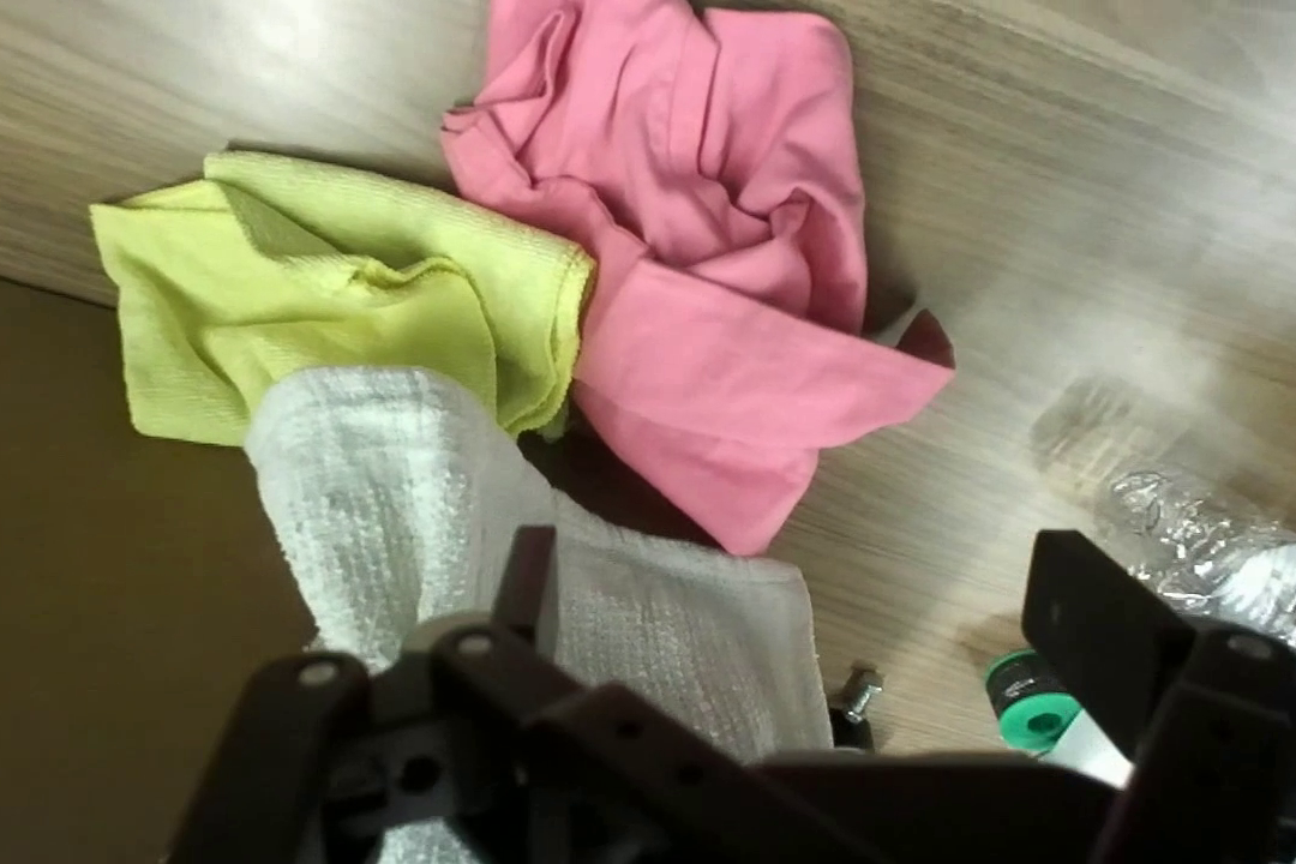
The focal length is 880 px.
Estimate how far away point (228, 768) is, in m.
0.091
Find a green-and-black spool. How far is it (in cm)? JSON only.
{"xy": [1035, 702], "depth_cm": 48.7}
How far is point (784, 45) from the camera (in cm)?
31.2
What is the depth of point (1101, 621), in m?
0.136
